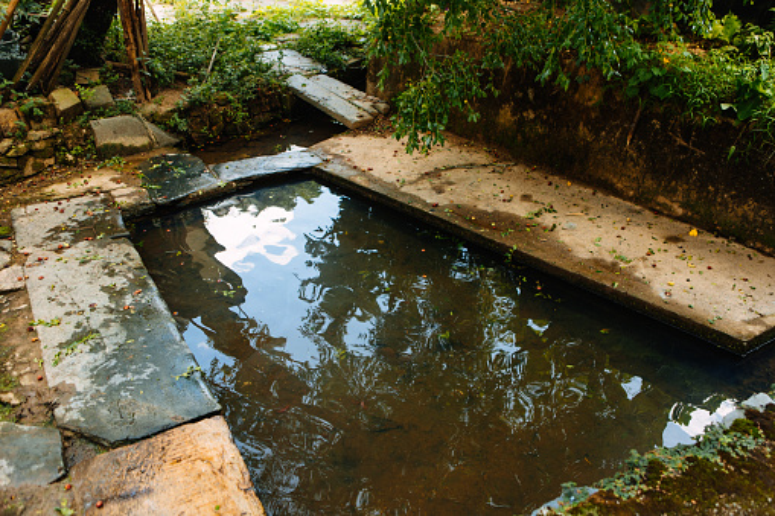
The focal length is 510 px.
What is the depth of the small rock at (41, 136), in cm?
534.8
